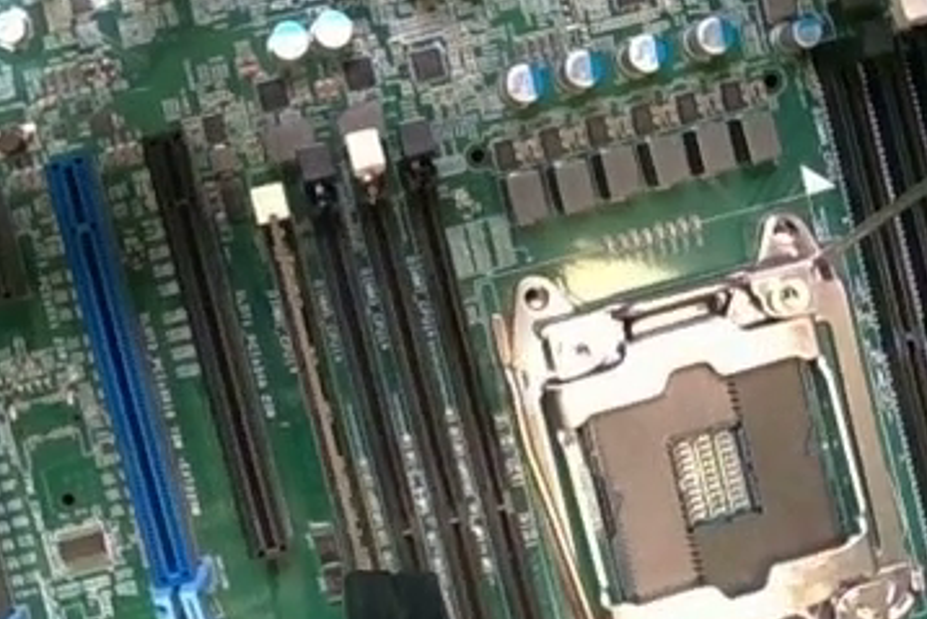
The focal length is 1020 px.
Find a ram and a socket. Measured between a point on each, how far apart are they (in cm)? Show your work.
Ram: pixel (309, 392), depth ≈ 21.6 cm
Socket: pixel (703, 464), depth ≈ 22.3 cm
Offset in the image plane ≈ 8.8 cm
Depth offset = 22.3 − 21.6 = 0.7 cm
Total distance = √(offset in the image plane² + depth offset²) = √(8.8² + 0.7²) = 8.8 cm
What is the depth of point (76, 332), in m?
0.22
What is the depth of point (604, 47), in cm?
22.1
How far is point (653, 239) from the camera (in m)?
0.22
